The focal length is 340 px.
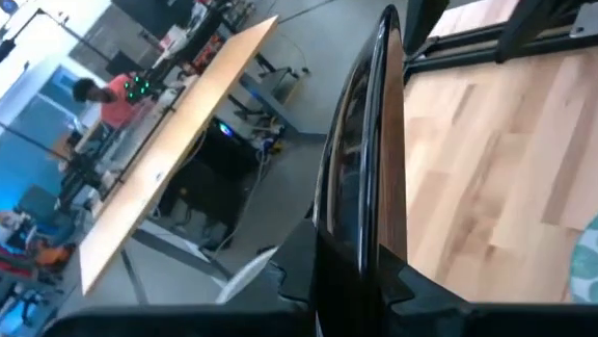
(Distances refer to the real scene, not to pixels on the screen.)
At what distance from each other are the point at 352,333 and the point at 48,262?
18.898ft

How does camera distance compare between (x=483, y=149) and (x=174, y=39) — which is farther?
(x=174, y=39)

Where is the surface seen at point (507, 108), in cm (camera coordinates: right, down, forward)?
(31.9, -9.1, 51.6)

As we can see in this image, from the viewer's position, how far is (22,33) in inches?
98.86

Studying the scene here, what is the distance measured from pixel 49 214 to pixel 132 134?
2.636m

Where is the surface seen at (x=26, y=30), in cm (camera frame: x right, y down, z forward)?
(-210.6, -106.2, 257.9)

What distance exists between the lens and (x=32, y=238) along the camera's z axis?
426.4 centimetres

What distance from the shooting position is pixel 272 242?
2.188 metres

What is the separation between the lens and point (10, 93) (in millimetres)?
2788

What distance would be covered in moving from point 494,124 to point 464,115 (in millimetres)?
57

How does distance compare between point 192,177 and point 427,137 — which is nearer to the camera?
point 427,137

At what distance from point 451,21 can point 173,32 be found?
254.5cm

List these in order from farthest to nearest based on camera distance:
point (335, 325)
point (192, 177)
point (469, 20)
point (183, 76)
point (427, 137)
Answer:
point (183, 76), point (192, 177), point (469, 20), point (427, 137), point (335, 325)

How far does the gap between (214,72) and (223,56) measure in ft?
0.480

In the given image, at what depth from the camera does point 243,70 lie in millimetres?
1926

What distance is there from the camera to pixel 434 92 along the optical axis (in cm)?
64.3

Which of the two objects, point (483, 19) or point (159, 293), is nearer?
point (483, 19)

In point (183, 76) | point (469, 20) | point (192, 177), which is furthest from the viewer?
point (183, 76)

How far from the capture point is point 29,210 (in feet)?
13.396

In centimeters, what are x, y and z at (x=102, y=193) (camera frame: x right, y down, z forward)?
(-140.4, 18.2, 237.0)

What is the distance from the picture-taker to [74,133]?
9.662ft

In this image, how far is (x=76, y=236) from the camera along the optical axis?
175.78 inches

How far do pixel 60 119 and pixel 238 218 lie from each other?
1.911 m
